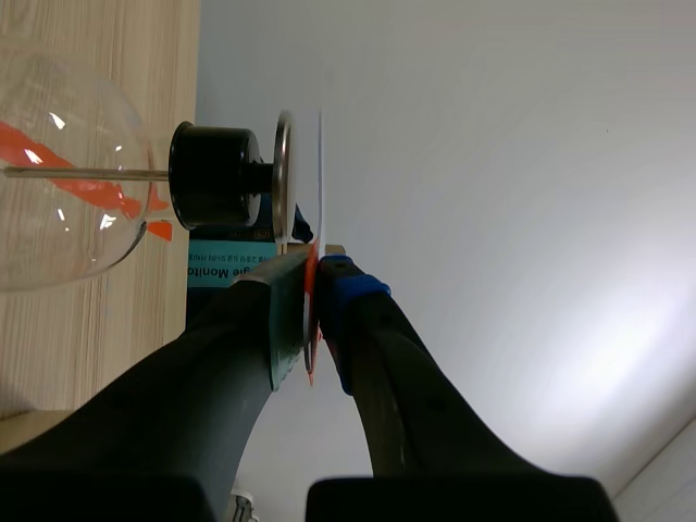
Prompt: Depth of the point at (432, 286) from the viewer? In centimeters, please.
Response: 125.6 cm

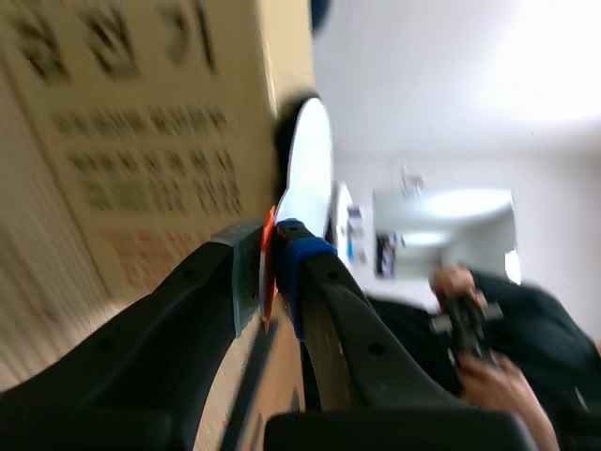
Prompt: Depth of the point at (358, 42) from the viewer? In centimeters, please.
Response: 137.0 cm

